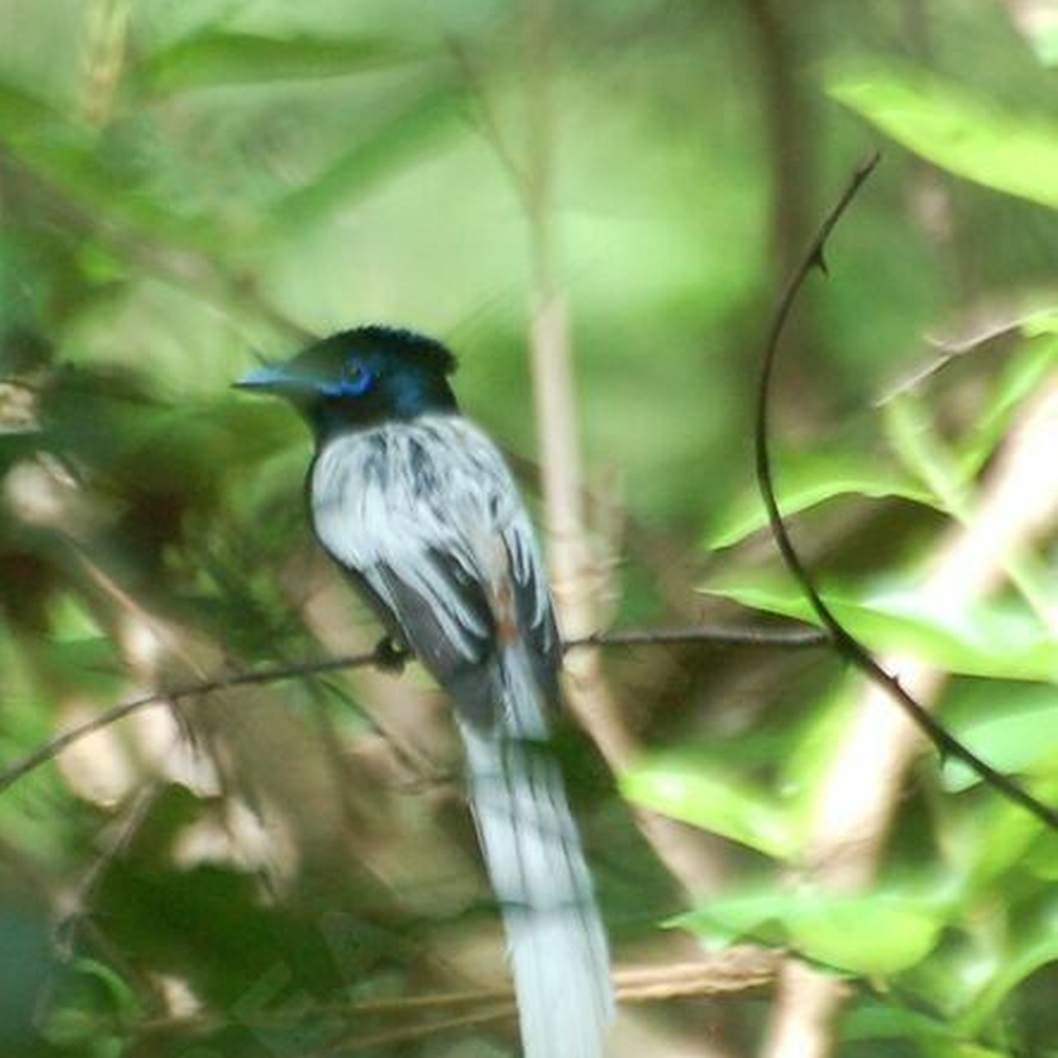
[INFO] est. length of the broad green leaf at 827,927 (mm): 77
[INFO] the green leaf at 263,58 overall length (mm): 88
